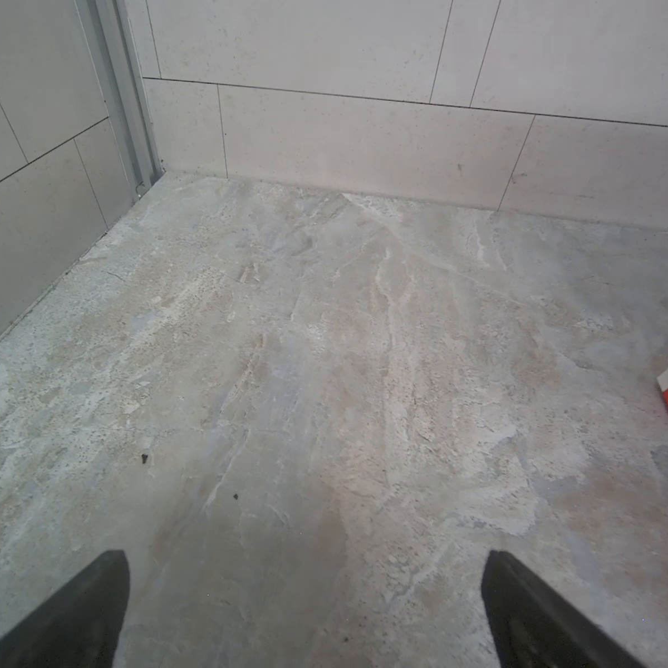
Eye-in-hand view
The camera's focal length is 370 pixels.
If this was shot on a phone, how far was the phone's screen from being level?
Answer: Around 46 deg.
